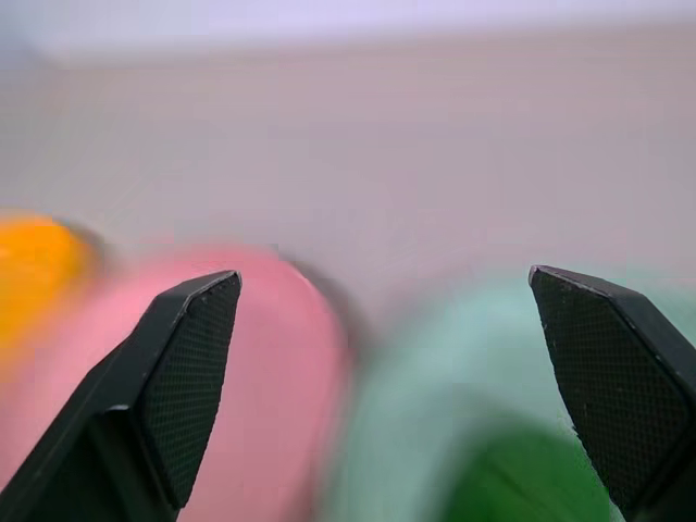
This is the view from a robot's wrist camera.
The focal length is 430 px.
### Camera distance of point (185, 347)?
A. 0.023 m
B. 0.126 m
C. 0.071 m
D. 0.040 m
C.

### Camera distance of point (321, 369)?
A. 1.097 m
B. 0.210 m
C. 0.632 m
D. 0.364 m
B.

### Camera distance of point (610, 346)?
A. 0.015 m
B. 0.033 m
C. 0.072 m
C.

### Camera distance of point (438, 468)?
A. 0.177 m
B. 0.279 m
A.

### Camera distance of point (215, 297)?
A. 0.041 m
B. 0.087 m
B.

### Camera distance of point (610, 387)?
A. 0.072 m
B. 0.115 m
A.

